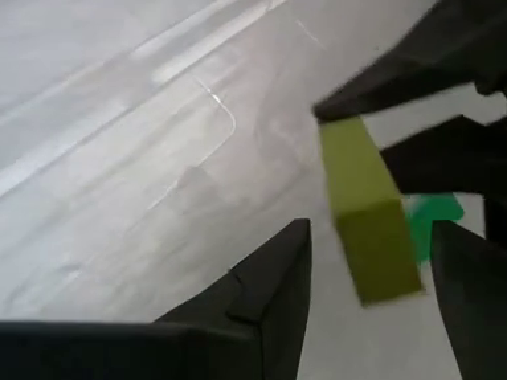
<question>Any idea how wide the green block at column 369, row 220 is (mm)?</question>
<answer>The green block at column 369, row 220: about 15 mm.</answer>
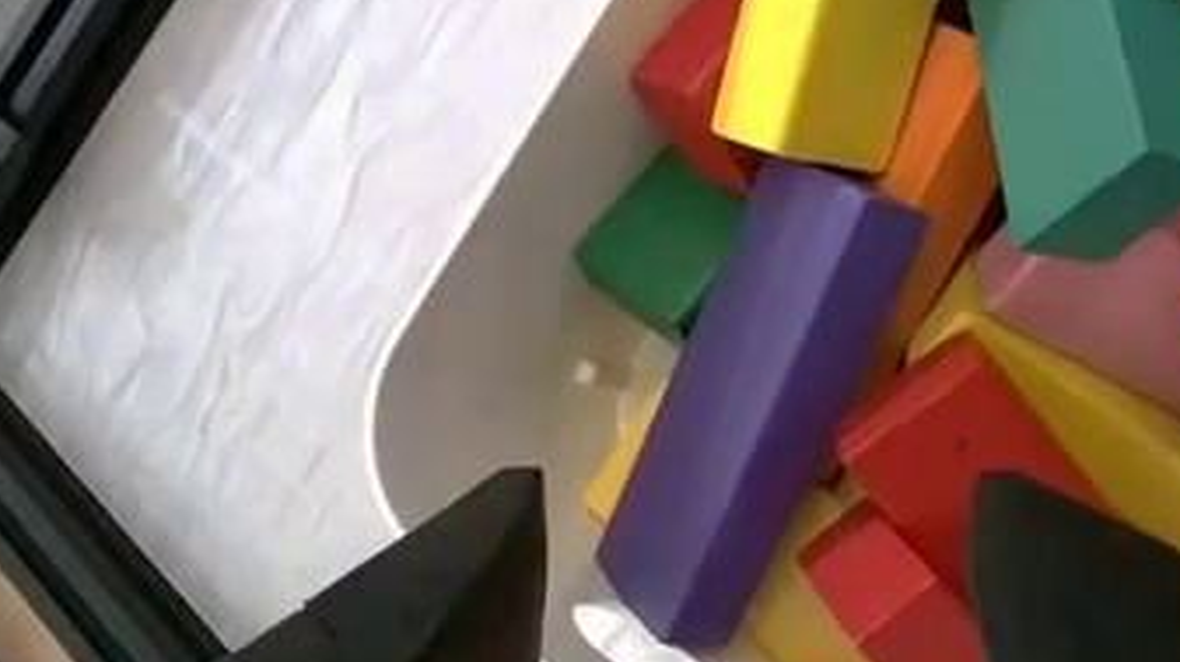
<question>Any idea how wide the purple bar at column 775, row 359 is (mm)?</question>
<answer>The purple bar at column 775, row 359: about 26 mm.</answer>
